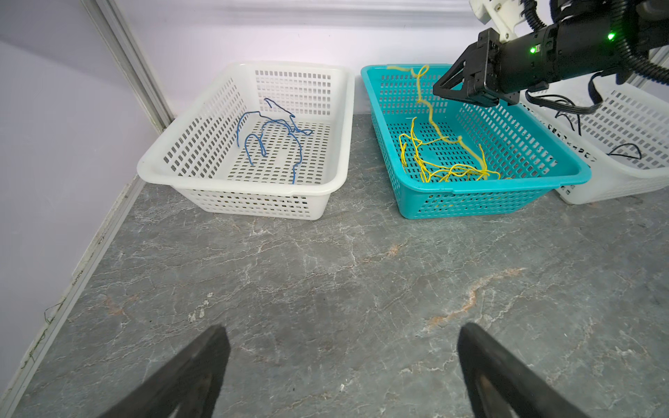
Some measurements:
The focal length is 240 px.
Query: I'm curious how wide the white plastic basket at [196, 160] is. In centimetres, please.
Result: The white plastic basket at [196, 160] is roughly 26.5 cm across.
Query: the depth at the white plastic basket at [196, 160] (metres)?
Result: Looking through the camera, the white plastic basket at [196, 160] is about 0.375 m away.
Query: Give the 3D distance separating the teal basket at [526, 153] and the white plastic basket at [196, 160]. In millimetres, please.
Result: The actual distance between the teal basket at [526, 153] and the white plastic basket at [196, 160] is close to 533 mm.
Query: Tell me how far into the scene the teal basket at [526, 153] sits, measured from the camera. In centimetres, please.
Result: Measured from the camera, the teal basket at [526, 153] is 38.5 cm away.
